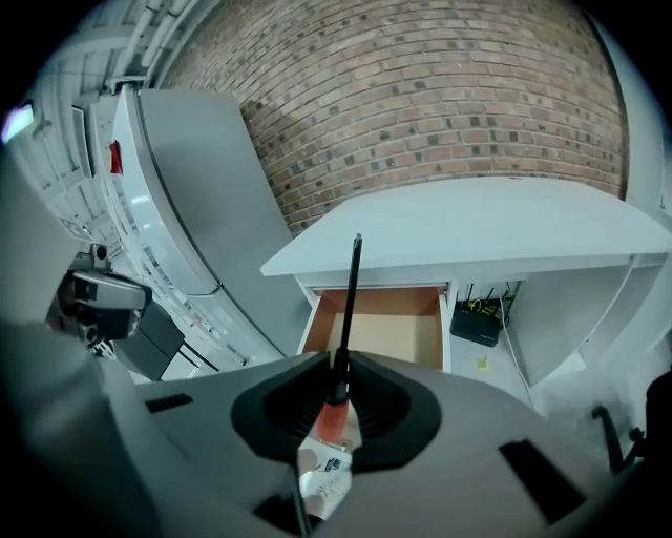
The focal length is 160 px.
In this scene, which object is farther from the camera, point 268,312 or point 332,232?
point 268,312

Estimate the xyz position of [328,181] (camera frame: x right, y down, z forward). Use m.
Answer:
(-0.046, -0.453, 0.725)

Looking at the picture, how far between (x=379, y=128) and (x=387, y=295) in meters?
0.679

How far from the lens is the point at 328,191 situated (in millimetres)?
758

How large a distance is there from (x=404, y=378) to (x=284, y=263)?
10.46 inches

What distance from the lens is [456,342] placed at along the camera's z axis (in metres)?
0.715

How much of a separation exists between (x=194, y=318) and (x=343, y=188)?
1234 mm

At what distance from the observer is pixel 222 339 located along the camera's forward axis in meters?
0.919

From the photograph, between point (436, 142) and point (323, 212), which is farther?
point (323, 212)

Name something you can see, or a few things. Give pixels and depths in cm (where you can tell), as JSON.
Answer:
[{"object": "brick wall", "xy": [441, 116]}, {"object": "screwdriver", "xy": [336, 406], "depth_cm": 10.5}, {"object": "open wooden drawer", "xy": [391, 327], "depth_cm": 38.0}]

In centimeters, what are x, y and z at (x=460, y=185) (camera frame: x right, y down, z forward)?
(42.2, -29.8, 42.4)

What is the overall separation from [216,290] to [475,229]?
719mm

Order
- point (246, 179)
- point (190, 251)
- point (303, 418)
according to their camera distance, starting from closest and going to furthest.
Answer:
point (303, 418) → point (190, 251) → point (246, 179)

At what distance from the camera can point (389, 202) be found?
447mm

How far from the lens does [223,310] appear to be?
513 mm

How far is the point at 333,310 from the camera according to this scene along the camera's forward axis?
451 millimetres

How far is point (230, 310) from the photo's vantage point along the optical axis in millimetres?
536

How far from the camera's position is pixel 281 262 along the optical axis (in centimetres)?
29.4
